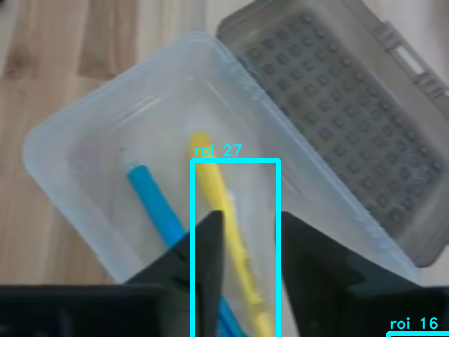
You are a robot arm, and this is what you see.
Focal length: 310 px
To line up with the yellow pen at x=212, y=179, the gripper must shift left.
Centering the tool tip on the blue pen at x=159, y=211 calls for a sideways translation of 47 mm to the left.
